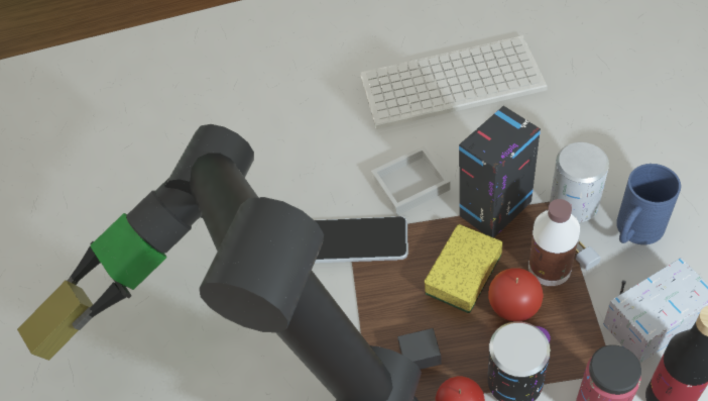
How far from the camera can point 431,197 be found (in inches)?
49.70

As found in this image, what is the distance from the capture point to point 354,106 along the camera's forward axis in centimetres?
139.9

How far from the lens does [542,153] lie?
129.5cm

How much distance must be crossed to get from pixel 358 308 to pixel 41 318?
17.06 inches

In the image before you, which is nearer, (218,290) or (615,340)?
(218,290)

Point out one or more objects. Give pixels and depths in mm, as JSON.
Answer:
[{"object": "can", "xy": [517, 364], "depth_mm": 973}, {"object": "charger", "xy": [587, 257], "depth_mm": 1150}, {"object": "mug", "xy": [643, 213], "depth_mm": 1116}, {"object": "jar", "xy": [608, 387], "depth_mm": 922}]

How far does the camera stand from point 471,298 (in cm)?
111.4

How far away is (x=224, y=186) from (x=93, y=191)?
536mm

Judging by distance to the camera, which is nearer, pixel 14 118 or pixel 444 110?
pixel 444 110

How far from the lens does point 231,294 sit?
0.72m

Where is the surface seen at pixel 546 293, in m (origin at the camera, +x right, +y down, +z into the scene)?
(0.277, 0.134, 1.146)

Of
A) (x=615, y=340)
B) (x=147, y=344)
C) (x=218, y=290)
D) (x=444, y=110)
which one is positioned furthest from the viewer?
(x=444, y=110)

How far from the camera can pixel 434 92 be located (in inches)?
54.10

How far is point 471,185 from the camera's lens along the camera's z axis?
1145 millimetres

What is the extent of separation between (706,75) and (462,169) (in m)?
0.52

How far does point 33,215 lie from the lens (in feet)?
4.38

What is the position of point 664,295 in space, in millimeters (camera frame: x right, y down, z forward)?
(410, 125, 1049)

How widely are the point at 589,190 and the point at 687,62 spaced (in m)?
0.40
